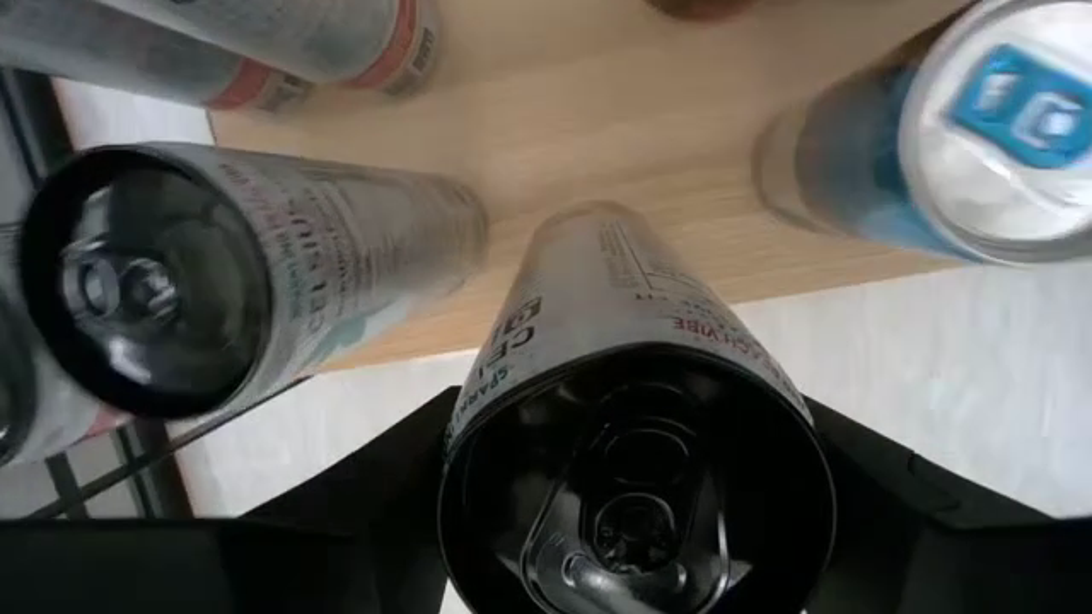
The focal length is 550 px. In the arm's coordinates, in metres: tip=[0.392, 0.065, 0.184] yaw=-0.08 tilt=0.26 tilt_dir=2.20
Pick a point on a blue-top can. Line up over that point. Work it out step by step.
Blue-top can: pixel (956, 127)
Going straight down, the gripper lands at: (601, 409)
Error right in the image ≈ 0.066 m
Error up in the image ≈ 0.054 m
Image right, in the arm's axes = (cos(yaw), sin(yaw)) = (cos(-0.08), sin(-0.08)) = (0.997, -0.080)
Image up, in the arm's axes = (-sin(yaw), cos(yaw)) = (0.080, 0.997)
Move = error right × image right + error up × image up = 0.066 × (0.997, -0.080) + 0.054 × (0.080, 0.997) = (0.070, 0.049) m
Target = tip + move = (0.392, 0.065) + (0.070, 0.049) = (0.462, 0.114) m
Length of the move = √(0.070² + 0.049²) = 0.085 m
Lined up to begin with (within 0.02 m)? 0.085 ≥ 0.02, so no
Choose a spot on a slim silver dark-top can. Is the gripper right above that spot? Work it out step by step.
Slim silver dark-top can: pixel (632, 425)
Going straight down, the gripper lands at: (601, 409)
Error right in the image ≈ 0.006 m
Error up in the image ≈ 0.009 m (measured in the arm's xy plane; from this camera angle, the point appears below the landing spot)
Image right, in the arm's axes = (cos(yaw), sin(yaw)) = (cos(-0.08), sin(-0.08)) = (0.997, -0.080)
Image up, in the arm's axes = (-sin(yaw), cos(yaw)) = (0.080, 0.997)
Move = error right × image right + error up × image up = 0.006 × (0.997, -0.080) + 0.009 × (0.080, 0.997) = (0.007, 0.008) m
Target = tip + move = (0.392, 0.065) + (0.007, 0.008) = (0.399, 0.073) m
Length of the move = √(0.007² + 0.008²) = 0.011 m
Lined up (within 0.02 m)? 0.011 < 0.02, so yes
